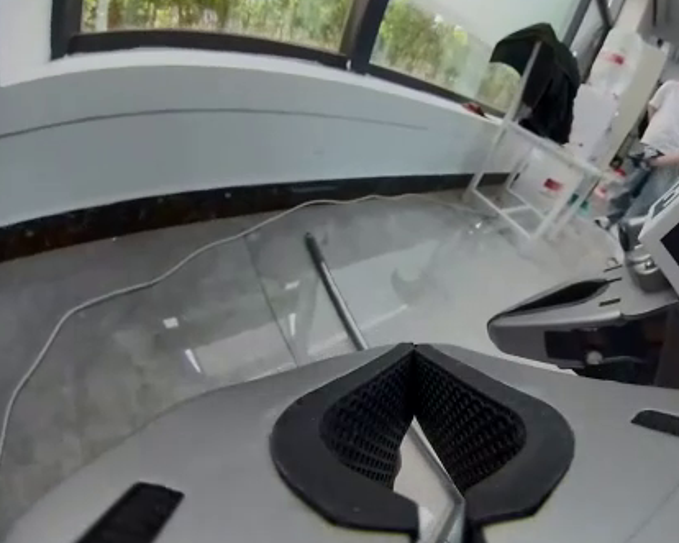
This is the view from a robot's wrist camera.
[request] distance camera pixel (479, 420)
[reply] 6.7cm, roughly.
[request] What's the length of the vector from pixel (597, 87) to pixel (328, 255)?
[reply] ~179.8cm
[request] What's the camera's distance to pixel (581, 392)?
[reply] Approximately 4.9cm.
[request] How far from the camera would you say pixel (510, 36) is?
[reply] Depth: 49.4cm.
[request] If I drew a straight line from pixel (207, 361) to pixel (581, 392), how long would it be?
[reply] Around 49.0cm.
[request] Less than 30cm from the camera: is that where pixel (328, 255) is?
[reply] No
